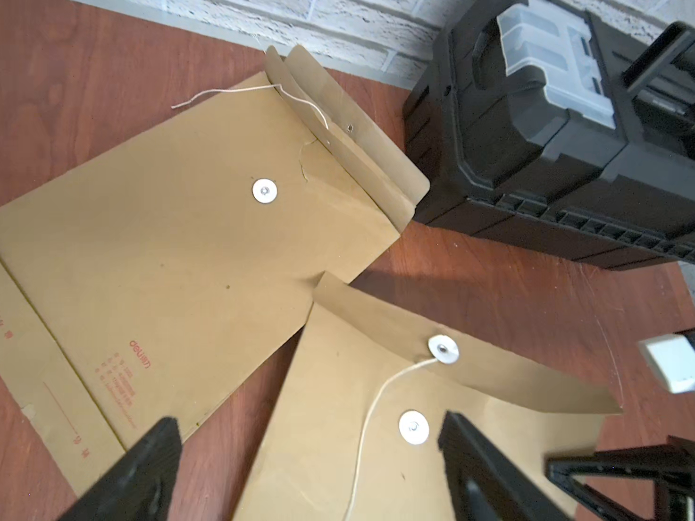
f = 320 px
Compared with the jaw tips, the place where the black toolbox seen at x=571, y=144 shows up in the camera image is higher.
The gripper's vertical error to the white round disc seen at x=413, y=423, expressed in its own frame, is 16.0 cm down.
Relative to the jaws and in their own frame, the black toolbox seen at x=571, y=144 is 21.6 cm to the right, 4.0 cm up and 21.2 cm forward.
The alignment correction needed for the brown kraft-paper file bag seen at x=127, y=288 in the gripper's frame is 16.5 cm to the left and 7.0 cm down.
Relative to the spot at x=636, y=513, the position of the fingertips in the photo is higher.
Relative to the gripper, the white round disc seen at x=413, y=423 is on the right.
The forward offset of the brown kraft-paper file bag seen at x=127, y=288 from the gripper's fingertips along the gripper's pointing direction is 17.4 cm.
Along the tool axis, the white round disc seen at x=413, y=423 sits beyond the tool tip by 11.6 cm.
